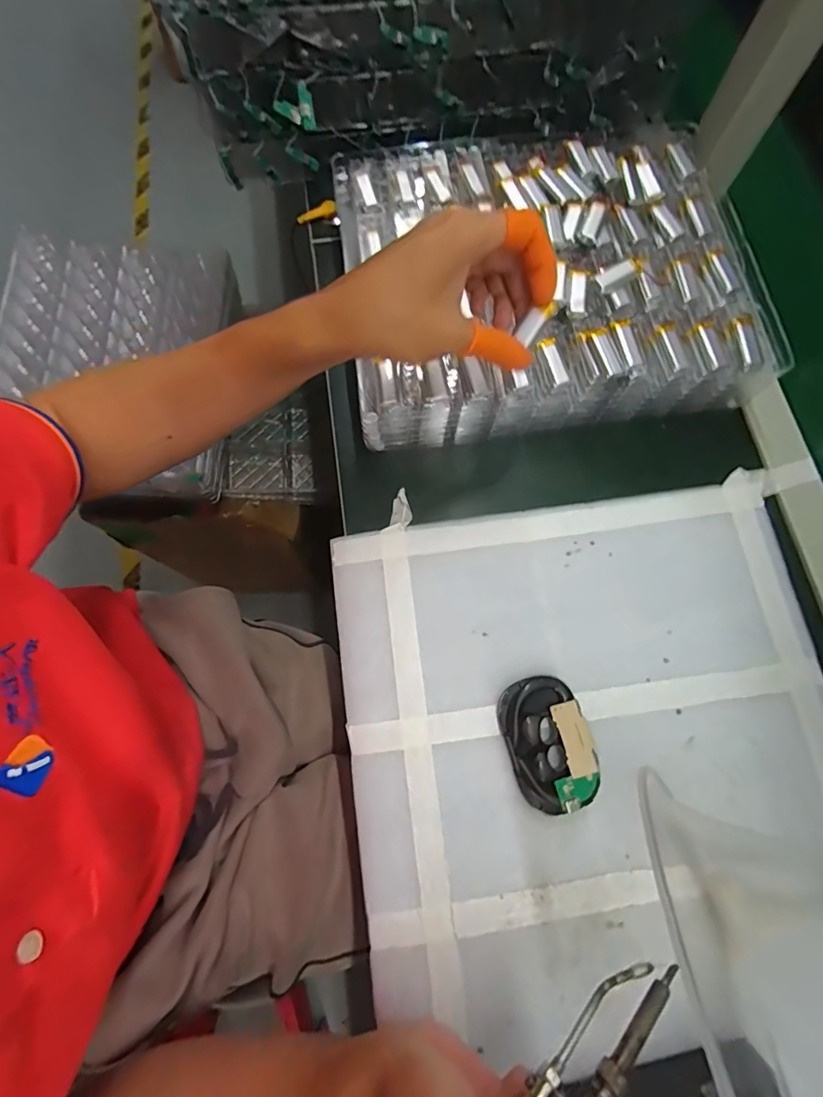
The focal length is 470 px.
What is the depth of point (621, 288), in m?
0.363
